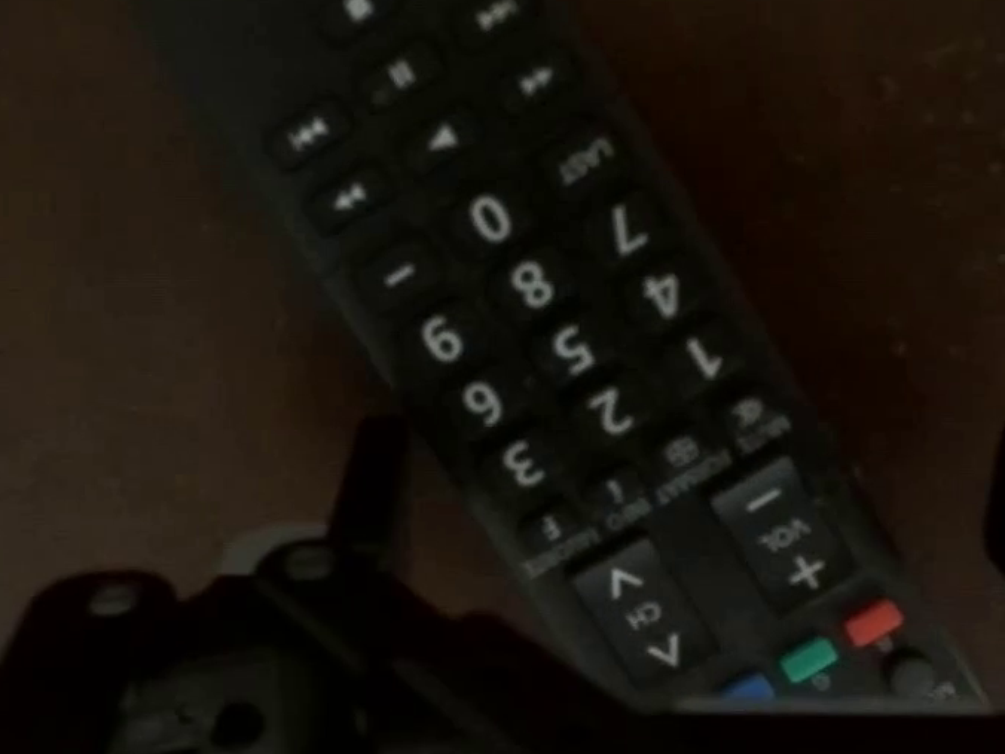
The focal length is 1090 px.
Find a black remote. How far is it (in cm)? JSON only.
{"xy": [382, 60], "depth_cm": 14.3}
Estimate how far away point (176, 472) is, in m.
0.18
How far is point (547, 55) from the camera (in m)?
0.14
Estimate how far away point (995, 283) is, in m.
0.17
